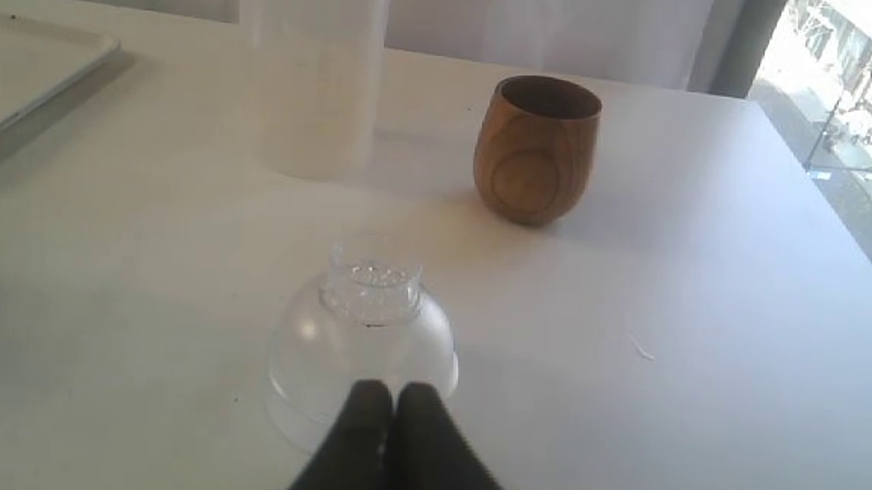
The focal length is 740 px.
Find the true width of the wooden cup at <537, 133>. 7.1 centimeters
